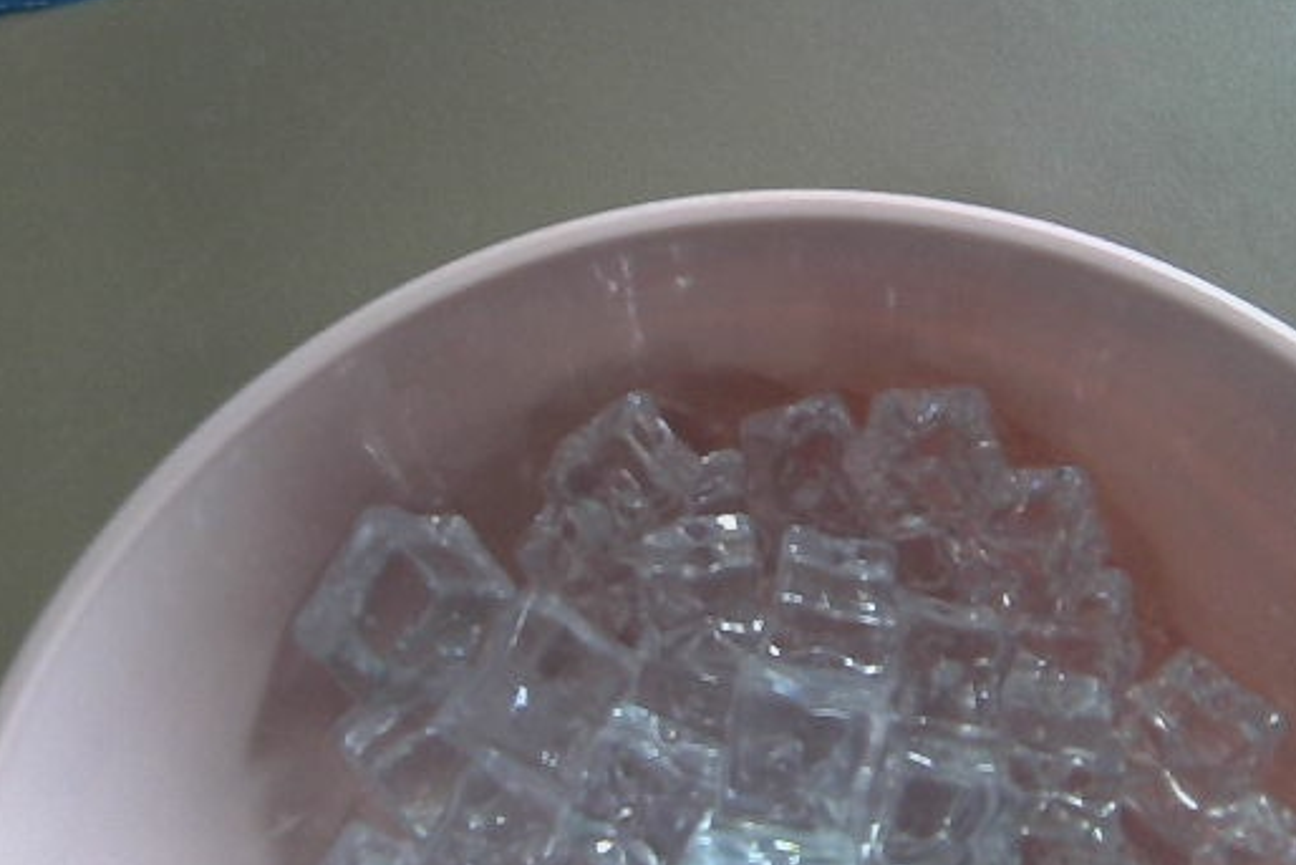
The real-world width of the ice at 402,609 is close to three centimetres.
